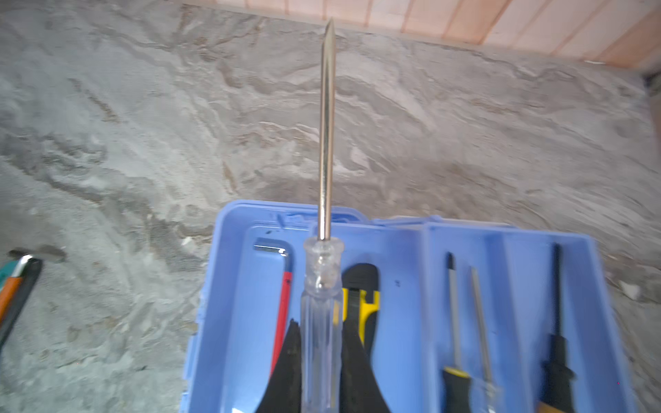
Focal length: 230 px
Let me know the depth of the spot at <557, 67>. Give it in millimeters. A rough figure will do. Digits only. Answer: 366
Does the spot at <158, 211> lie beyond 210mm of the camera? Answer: Yep.
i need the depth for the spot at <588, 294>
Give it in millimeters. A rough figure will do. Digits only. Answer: 165
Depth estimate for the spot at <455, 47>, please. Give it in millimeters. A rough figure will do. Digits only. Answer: 379
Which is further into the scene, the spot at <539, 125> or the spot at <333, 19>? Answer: spot at <333, 19>
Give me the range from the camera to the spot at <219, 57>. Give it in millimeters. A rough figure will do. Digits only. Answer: 379
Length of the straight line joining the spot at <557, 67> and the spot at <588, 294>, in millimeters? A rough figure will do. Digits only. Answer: 382
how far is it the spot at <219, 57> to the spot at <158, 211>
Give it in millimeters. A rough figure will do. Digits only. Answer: 250
